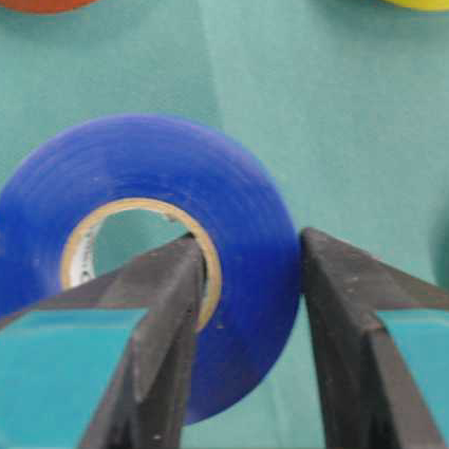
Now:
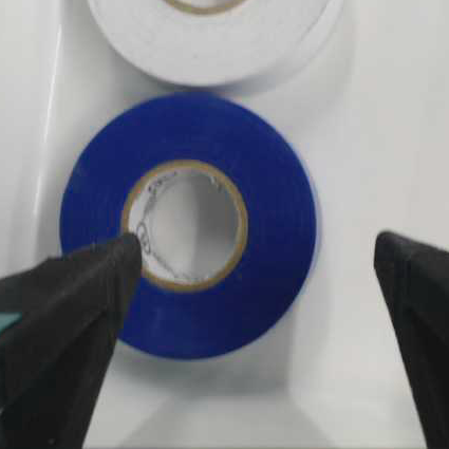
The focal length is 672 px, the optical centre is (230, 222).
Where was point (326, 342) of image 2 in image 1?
out of view
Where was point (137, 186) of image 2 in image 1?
moved
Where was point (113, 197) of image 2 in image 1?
moved
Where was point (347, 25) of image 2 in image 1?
out of view
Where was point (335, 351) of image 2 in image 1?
out of view
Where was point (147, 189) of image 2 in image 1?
moved
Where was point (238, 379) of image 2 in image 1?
out of view
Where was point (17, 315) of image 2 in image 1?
on the gripper
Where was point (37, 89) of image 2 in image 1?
out of view
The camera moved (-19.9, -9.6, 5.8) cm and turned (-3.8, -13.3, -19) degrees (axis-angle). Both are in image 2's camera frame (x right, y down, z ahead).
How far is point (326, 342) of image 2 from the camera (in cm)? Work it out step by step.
Match in image 1: out of view, so can't triangulate
Depth by eye ~ 19.8 cm
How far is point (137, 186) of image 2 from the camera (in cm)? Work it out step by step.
Match in image 1: it moved, so can't triangulate
Depth by eye ~ 19.6 cm
